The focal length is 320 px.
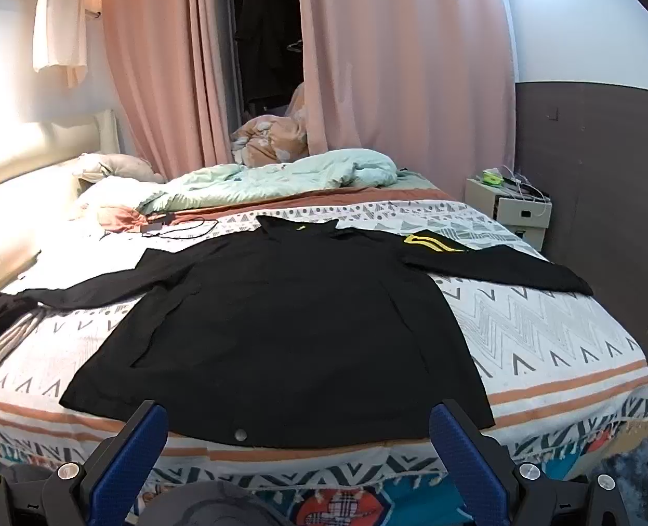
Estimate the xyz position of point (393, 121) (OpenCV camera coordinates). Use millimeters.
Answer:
(395, -805, 1680)

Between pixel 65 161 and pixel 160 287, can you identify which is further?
pixel 65 161

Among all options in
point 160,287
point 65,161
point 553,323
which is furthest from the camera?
point 65,161

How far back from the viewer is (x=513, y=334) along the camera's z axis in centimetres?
45.4

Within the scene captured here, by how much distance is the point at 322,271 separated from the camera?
2.190 feet

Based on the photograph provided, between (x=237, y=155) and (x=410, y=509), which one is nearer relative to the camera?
(x=410, y=509)

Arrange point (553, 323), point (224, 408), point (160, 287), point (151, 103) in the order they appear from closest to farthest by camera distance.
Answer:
point (224, 408)
point (553, 323)
point (160, 287)
point (151, 103)

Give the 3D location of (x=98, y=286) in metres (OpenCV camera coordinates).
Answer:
(-0.562, 0.042, 0.674)

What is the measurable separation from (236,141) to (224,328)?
1632mm

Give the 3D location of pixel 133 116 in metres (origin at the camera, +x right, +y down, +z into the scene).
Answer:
(-1.148, -0.977, 1.637)

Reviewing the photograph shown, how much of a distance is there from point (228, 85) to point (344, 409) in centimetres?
197.1

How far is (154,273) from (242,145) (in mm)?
1365

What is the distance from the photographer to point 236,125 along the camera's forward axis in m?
1.885

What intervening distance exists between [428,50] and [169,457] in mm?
2006

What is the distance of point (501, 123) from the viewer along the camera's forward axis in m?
1.599

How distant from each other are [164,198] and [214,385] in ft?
4.072

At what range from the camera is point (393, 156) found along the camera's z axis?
1.764 metres

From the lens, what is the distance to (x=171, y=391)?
1.175 ft

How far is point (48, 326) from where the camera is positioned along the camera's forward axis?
0.513 meters

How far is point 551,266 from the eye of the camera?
64.8cm

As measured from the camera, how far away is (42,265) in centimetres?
92.0

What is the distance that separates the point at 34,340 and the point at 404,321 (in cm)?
73.6

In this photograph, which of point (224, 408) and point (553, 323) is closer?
point (224, 408)
